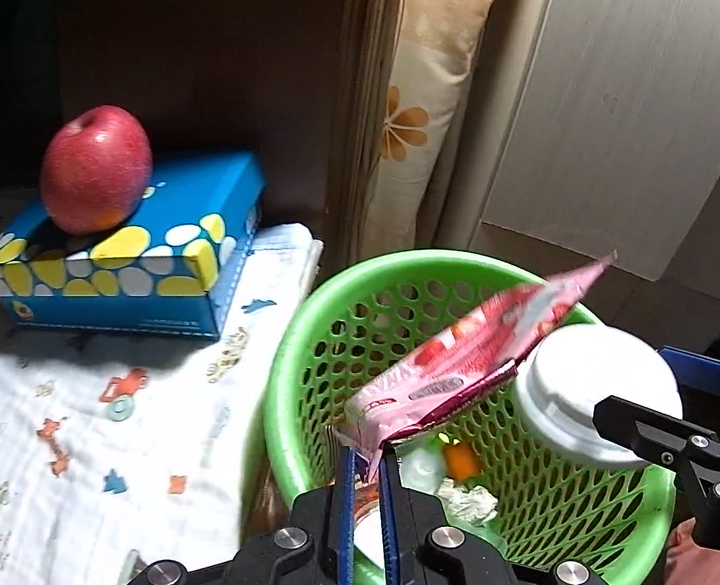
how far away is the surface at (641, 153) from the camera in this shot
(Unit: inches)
18.5
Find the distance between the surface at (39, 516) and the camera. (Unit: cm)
16.9
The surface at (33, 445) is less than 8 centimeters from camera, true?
no
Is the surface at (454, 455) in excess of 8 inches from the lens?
yes
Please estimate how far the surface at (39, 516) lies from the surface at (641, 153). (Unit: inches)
30.4
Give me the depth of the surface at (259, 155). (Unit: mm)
345
